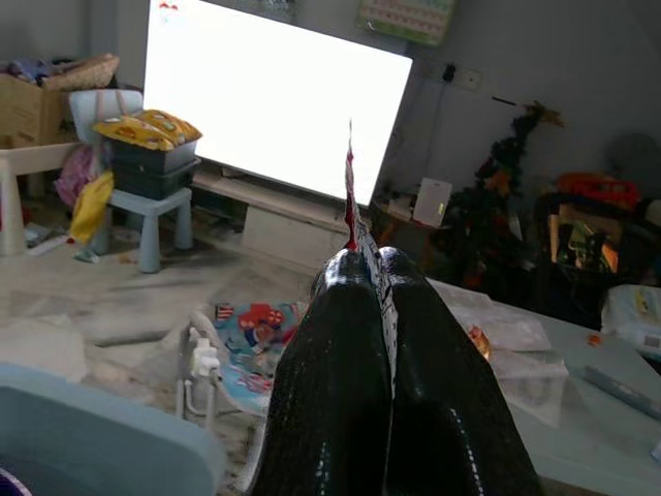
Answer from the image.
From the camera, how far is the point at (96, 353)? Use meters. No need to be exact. 1.23
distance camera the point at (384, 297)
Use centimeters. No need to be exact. 7
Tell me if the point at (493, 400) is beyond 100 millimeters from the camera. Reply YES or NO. NO
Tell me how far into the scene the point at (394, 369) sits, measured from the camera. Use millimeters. 63
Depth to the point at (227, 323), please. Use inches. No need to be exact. 48
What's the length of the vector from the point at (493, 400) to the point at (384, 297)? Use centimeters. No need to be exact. 2
